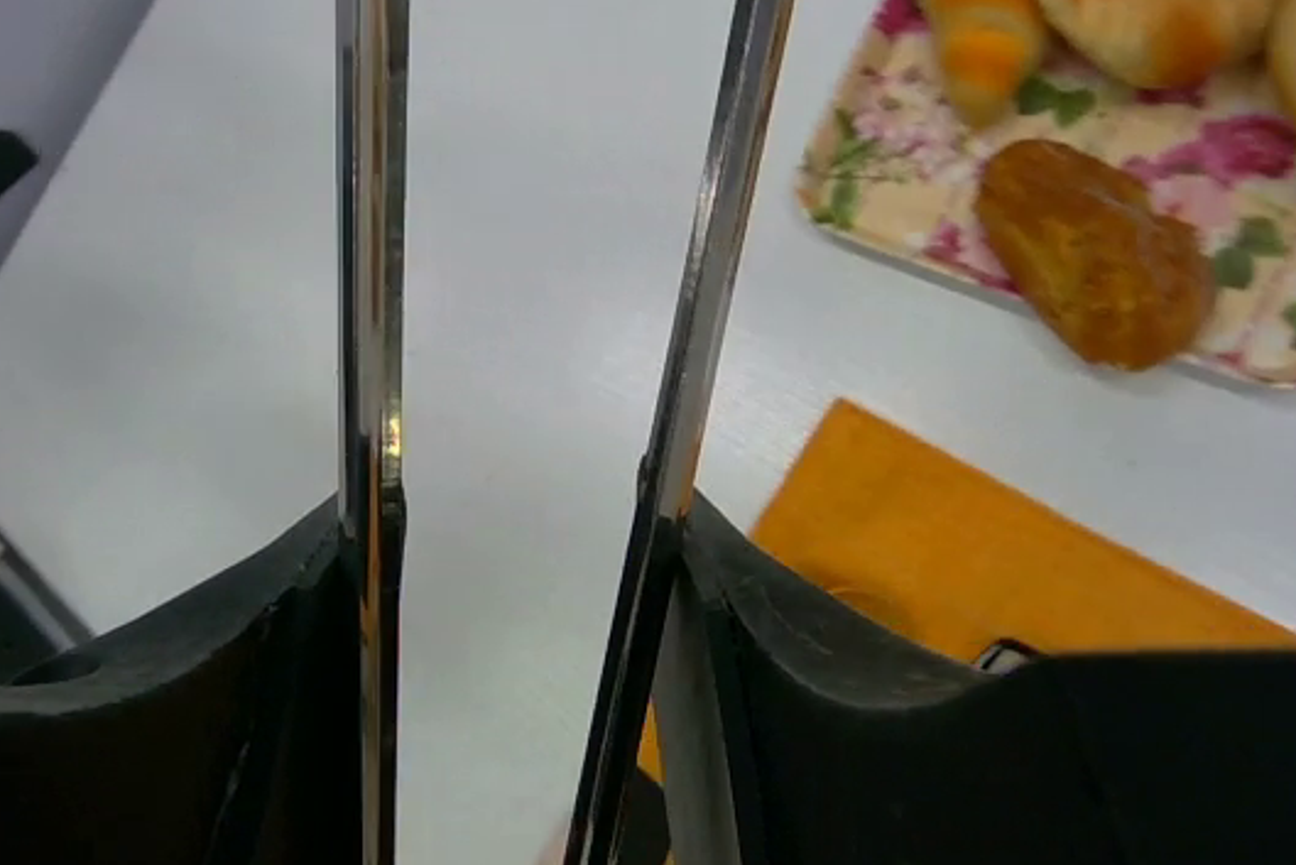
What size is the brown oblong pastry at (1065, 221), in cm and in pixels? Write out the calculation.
Physical size ≈ 10.1 cm
Endpoints: (998, 154), (1190, 346)
Size in pixels = √((1190 - 998)² + (346 - 154)²) = 272 px
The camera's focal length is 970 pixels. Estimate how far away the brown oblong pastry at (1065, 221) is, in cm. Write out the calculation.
Depth = focal length · physical size / size in pixels = 970 · 10.1 / 272 = 36.0 cm
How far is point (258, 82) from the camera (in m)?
0.62
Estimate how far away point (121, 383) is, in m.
0.60
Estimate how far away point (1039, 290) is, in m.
0.36
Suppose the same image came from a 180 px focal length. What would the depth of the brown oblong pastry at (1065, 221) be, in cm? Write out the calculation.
Depth = focal length · physical size / size in pixels = 180 · 10.1 / 272 = 6.7 cm
